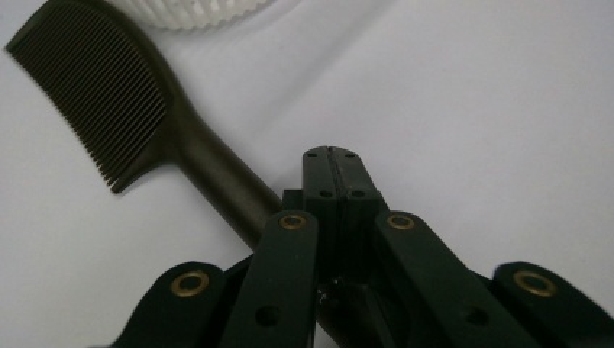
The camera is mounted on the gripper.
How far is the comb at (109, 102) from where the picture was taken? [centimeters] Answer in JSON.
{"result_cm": 13.3}
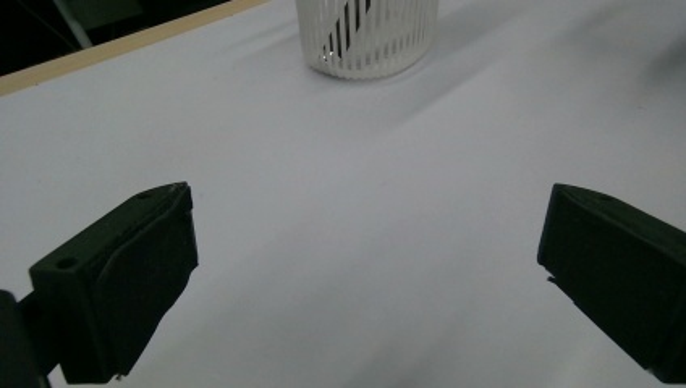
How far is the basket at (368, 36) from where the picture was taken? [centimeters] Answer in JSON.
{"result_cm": 25.8}
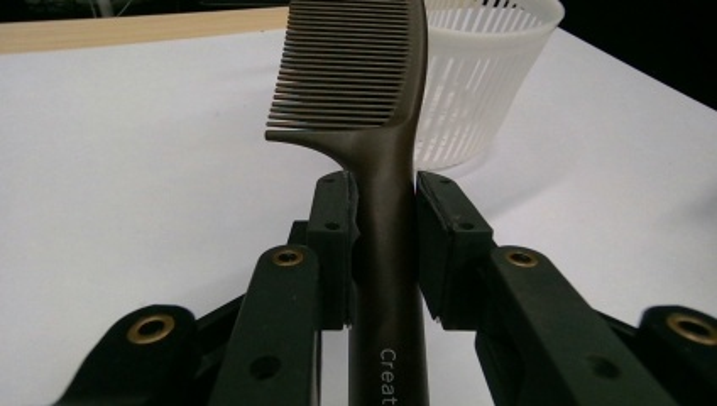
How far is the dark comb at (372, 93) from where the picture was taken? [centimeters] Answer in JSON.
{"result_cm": 11.0}
